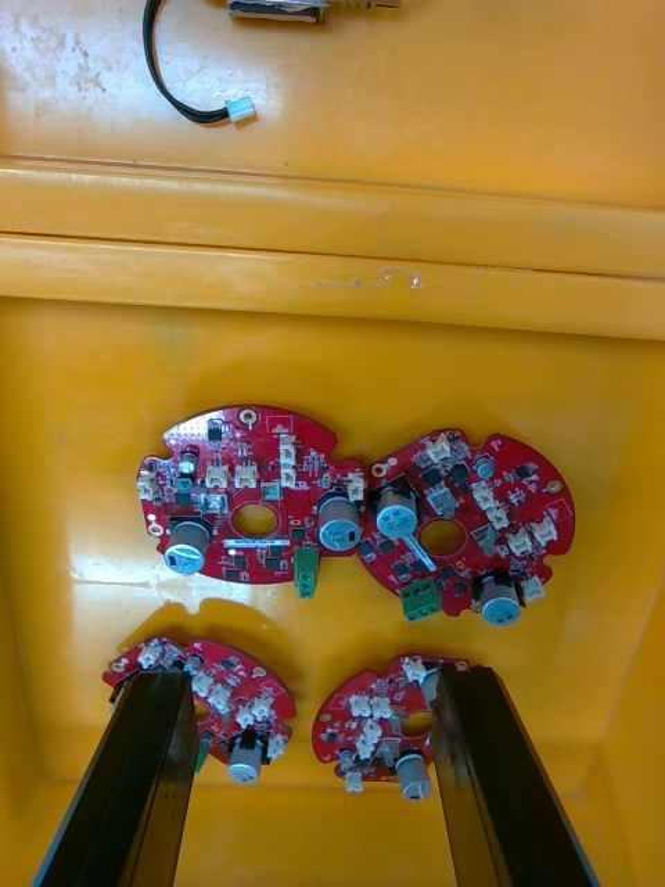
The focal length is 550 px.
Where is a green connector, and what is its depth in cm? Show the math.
Pixel: (423, 599)
Opposite edges: (404, 607), (439, 591)
Apparent size = √((439 - 404)² + (607 - 591)²) = 38 px
Real size ≈ 1.7 cm
Distance = focal length · real size / apparent size = 550 · 1.7 / 38 = 24.6 cm
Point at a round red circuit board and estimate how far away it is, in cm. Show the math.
Pixel: (506, 503)
Opposite edges: (368, 507), (571, 540)
Apparent size = √((571 - 368)² + (540 - 507)²) = 206 px
Real size ≈ 8.8 cm
Distance = focal length · real size / apparent size = 550 · 8.8 / 206 = 23.5 cm
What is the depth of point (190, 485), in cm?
21.5
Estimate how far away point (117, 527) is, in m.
0.234
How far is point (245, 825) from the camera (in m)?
0.283
